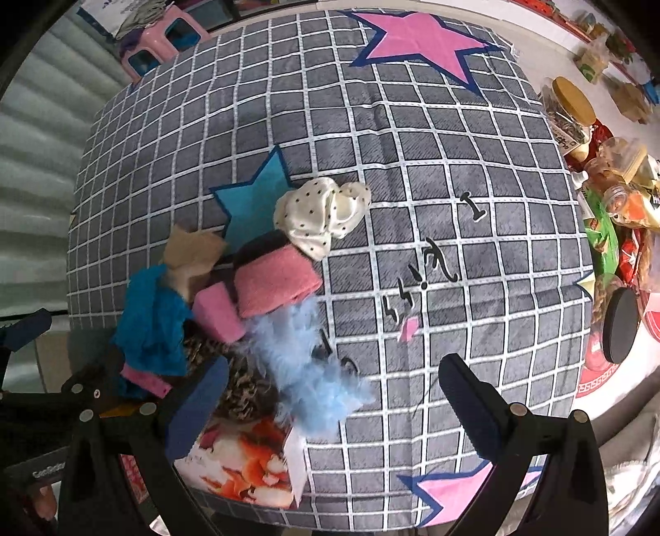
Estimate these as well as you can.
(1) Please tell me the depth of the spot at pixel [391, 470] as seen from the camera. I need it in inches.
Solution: It's 8.9 in away.
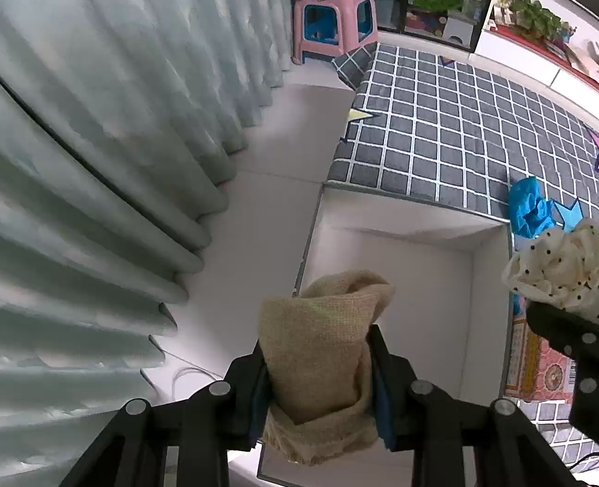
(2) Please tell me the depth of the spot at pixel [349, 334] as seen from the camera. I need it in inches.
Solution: It's 3.3 in away.
